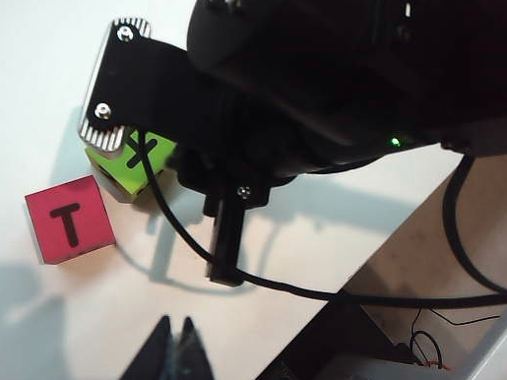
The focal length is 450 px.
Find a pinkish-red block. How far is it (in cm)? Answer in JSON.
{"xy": [67, 213], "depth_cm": 32.8}
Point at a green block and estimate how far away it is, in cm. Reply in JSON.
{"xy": [124, 169], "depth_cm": 34.3}
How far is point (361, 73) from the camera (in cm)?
14.8
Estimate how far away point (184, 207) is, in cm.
39.4
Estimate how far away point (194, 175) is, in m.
0.261
